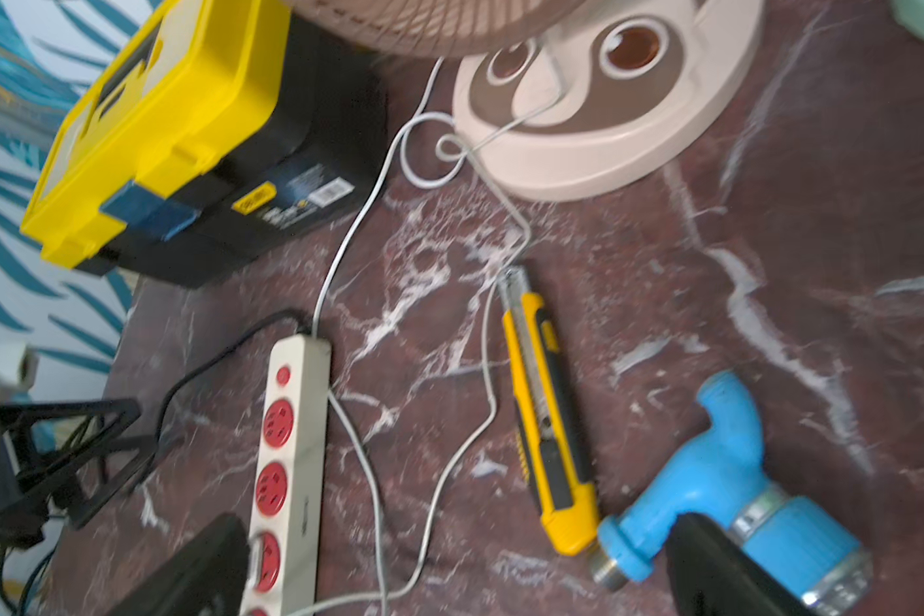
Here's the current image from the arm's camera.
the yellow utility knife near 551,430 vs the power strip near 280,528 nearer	the yellow utility knife
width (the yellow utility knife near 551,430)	3.1 cm
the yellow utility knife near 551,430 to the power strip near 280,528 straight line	21.1 cm
